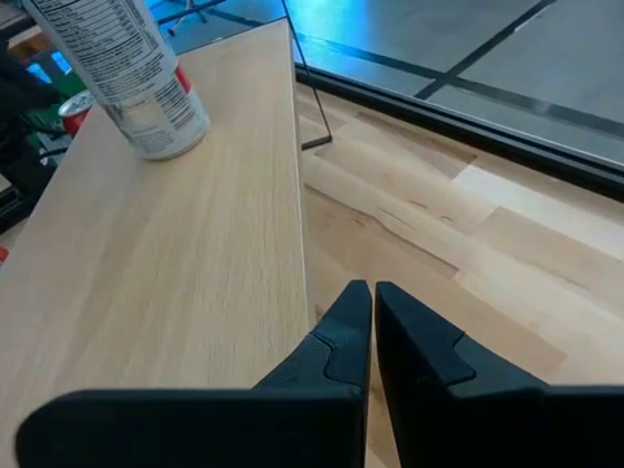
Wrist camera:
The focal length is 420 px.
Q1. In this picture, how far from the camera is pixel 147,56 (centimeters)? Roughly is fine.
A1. 24 cm

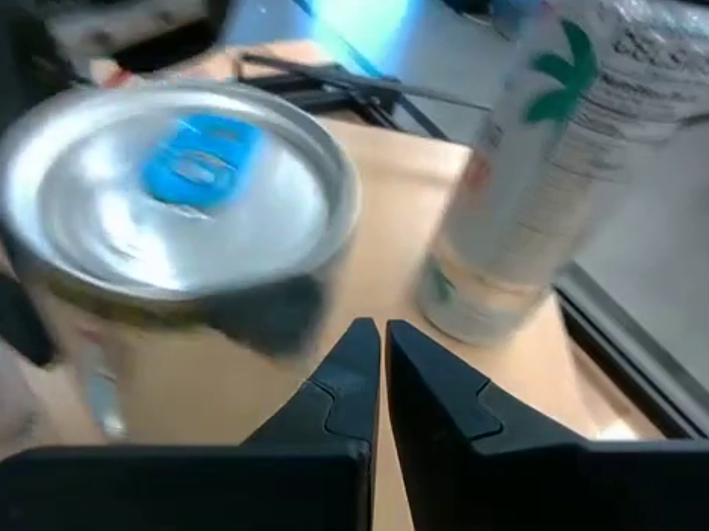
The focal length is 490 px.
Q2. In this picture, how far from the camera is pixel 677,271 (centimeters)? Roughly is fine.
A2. 184 cm

